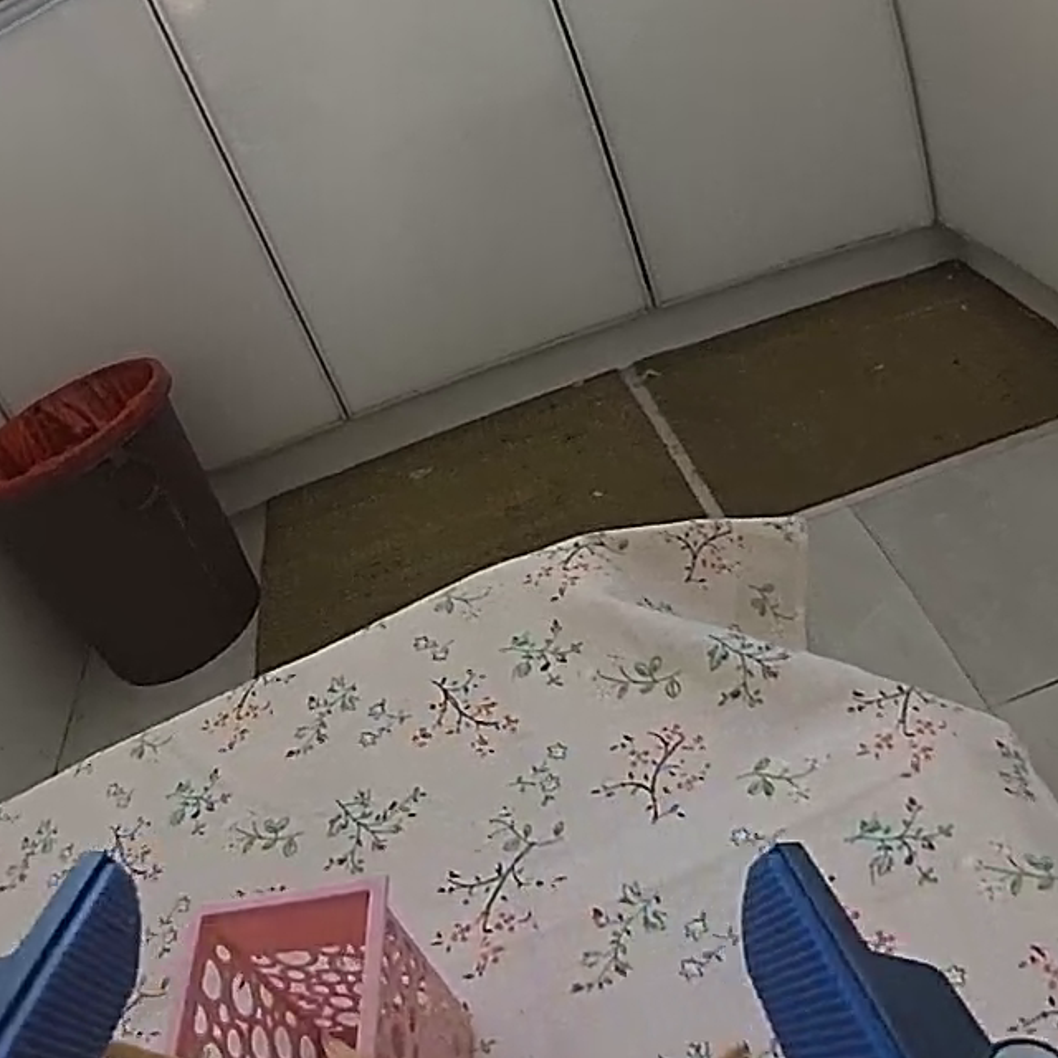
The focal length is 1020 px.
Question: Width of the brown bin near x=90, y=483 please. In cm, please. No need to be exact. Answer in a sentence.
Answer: Measured across, the brown bin near x=90, y=483 comes to 21 cm.

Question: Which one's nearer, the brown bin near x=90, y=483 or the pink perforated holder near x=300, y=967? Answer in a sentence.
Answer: Depth-wise, of the brown bin near x=90, y=483 and the pink perforated holder near x=300, y=967, the nearer is the pink perforated holder.

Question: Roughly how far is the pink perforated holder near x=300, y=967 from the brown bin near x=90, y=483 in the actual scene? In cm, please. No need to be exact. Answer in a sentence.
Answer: The real-world distance between the pink perforated holder near x=300, y=967 and the brown bin near x=90, y=483 is approximately 70 cm.

